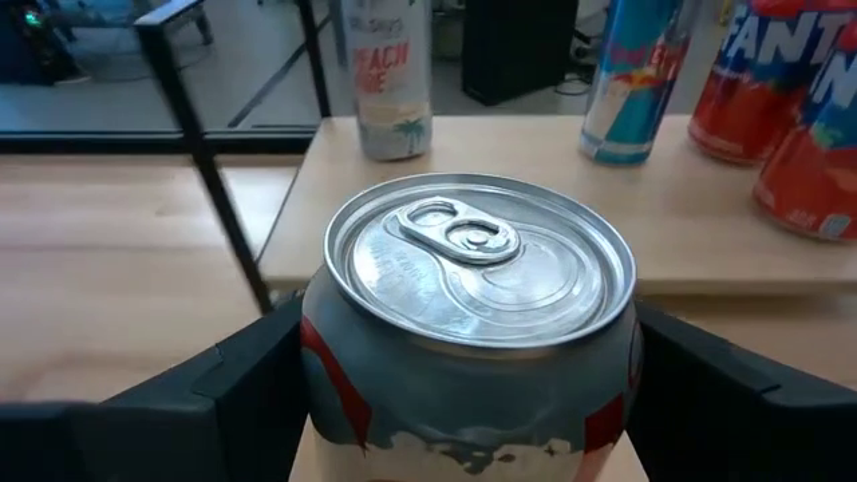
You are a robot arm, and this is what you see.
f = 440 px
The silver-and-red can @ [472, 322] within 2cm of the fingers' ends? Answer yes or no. No.
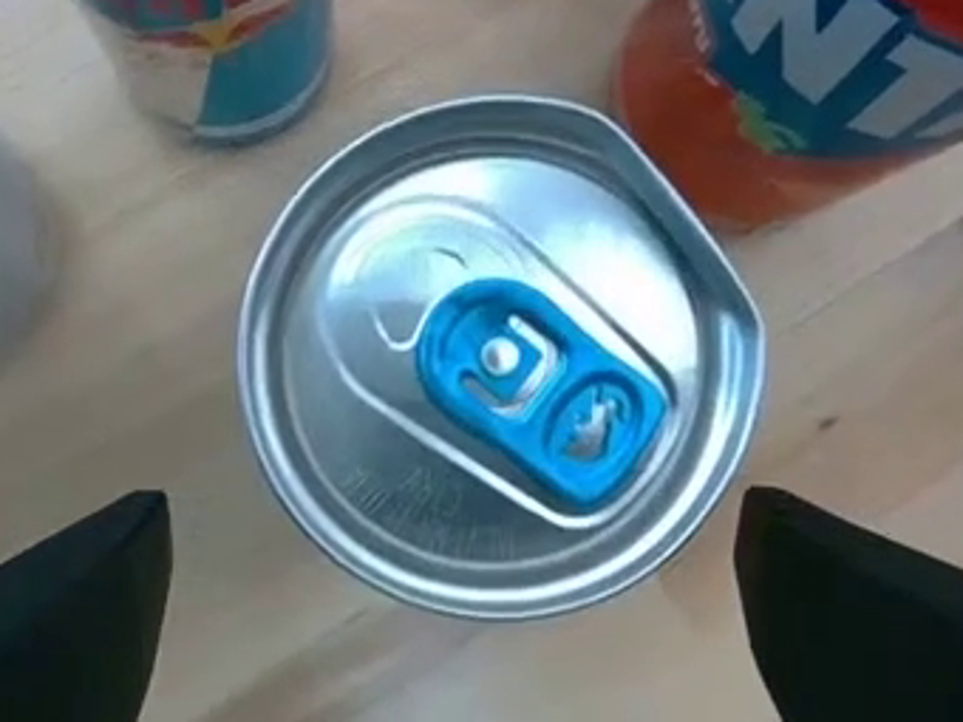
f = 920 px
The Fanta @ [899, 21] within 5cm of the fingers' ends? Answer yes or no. No.
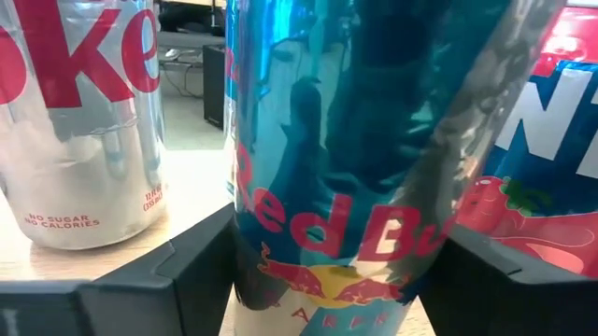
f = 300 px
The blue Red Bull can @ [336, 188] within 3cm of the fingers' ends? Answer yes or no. No.
